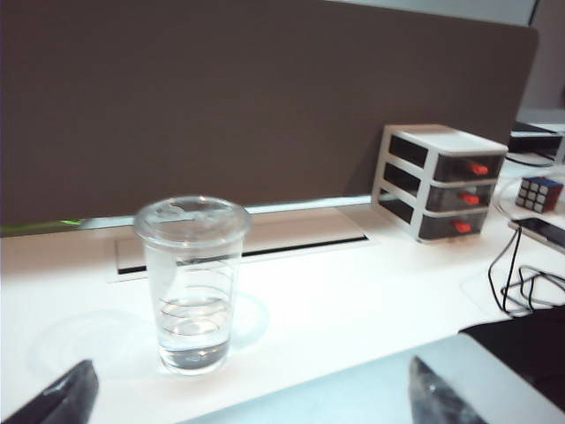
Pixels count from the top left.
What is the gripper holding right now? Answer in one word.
Nothing
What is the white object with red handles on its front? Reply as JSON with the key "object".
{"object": "mini drawer unit"}
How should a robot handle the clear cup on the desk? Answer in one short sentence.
Grip it gently and keep it upright so the liquid inside doesn't spill.
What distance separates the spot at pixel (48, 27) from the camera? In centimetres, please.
46.5
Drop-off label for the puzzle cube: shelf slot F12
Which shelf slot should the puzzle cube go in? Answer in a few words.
Shelf slot F12
